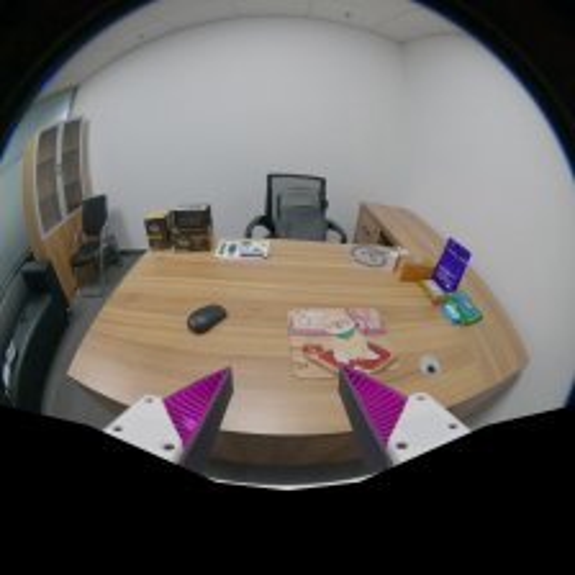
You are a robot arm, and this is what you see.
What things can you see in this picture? There is a desk, a computer mouse, a pink and red illustrated mat or board, some boxes, small colorful packages, a blue-purple upright item, chairs, a cabinet and a dark sofa or armchair.
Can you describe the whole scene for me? A gripper with two magenta-lined fingers faces a wooden desk in an office with pale walls. A dark computer mouse and a colorful illustrated mat or board lie on the desk, with boxes at the back left and small colorful packages on the right. A mesh-backed office chair stands behind the desk, and a cabinet, another chair and a dark sofa or armchair are on the left.
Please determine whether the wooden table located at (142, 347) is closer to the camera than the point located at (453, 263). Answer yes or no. Yes
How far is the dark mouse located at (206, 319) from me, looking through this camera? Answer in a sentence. Measured from the camera, the dark mouse located at (206, 319) is 51.3 centimeters away.
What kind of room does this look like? It looks like an office with plain pale walls.
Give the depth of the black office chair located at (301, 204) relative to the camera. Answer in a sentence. As far as I can tell, the black office chair located at (301, 204) is 140.3 centimeters from the camera.
